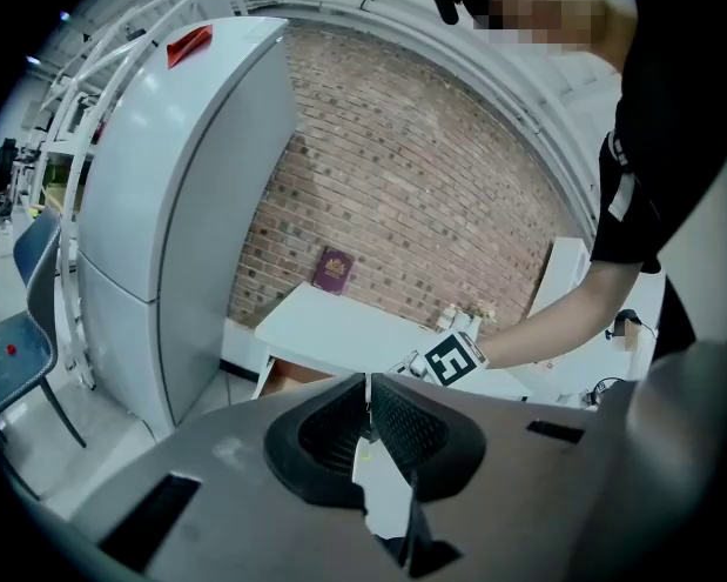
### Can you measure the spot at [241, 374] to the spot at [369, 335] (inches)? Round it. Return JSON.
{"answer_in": 37}

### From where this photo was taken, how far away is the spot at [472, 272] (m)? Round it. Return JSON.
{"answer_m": 1.07}

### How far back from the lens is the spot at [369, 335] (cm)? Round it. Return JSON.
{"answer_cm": 62}

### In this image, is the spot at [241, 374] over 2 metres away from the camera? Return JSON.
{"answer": false}

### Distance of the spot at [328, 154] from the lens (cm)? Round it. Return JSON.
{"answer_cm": 77}

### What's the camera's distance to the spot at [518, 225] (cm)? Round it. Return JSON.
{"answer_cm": 104}

